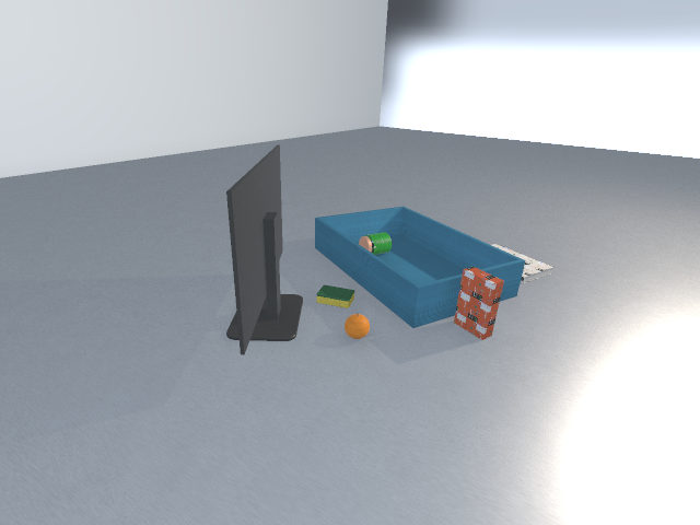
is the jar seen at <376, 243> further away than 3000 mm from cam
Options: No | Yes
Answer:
No
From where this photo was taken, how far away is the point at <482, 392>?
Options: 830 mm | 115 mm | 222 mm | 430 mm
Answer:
830 mm
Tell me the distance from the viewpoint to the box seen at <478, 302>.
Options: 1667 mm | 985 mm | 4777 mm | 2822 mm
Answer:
985 mm
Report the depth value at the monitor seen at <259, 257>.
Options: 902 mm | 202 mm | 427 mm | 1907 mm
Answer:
902 mm
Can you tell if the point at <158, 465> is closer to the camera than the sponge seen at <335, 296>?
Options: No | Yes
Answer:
Yes
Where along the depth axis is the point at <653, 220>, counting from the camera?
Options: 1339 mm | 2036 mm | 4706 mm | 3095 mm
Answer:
2036 mm
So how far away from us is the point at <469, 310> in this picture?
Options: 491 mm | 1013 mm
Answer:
1013 mm
